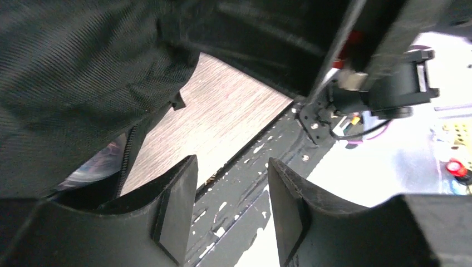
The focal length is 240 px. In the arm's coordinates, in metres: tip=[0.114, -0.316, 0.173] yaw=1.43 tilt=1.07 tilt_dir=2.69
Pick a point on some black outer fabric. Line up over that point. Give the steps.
Black outer fabric: at (92, 74)
Spot straight below the gripper: (166, 162)
Offset right in the image ≈ -0.076 m
Offset up in the image ≈ 0.040 m
Image right, in the arm's axes = (cos(yaw), sin(yaw)) = (cos(1.43), sin(1.43)) = (0.140, 0.990)
Image up, in the arm's axes = (-sin(yaw), cos(yaw)) = (-0.990, 0.140)
Move = offset right × image right + offset up × image up = -0.076 × (0.140, 0.990) + 0.040 × (-0.990, 0.140) = (-0.050, -0.070) m
Goal = tip + move = (0.114, -0.316) + (-0.050, -0.070) = (0.064, -0.386) m
Distance to move = √((-0.050)² + (-0.070)²) = 0.086 m
Lined up already (within 0.02 m)? 0.086 ≥ 0.02, so no
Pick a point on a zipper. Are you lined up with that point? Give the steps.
Zipper: at (128, 147)
Spot straight below the gripper: (166, 162)
Offset right in the image ≈ -0.057 m
Offset up in the image ≈ 0.010 m
Image right, in the arm's axes = (cos(yaw), sin(yaw)) = (cos(1.43), sin(1.43)) = (0.140, 0.990)
Image up, in the arm's axes = (-sin(yaw), cos(yaw)) = (-0.990, 0.140)
Move = offset right × image right + offset up × image up = -0.057 × (0.140, 0.990) + 0.010 × (-0.990, 0.140) = (-0.018, -0.055) m
Goal = tip + move = (0.114, -0.316) + (-0.018, -0.055) = (0.096, -0.371) m
Distance to move = √((-0.018)² + (-0.055)²) = 0.058 m
Lined up (within 0.02 m)? 0.058 ≥ 0.02, so no
